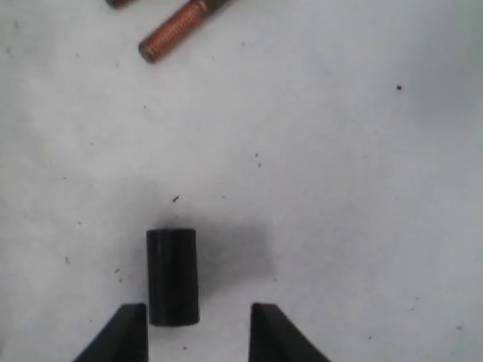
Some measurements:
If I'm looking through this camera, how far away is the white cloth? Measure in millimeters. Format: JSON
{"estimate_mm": 192}
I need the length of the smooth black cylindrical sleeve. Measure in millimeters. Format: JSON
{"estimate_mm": 33}
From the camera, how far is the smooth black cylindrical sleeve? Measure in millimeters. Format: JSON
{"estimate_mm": 159}
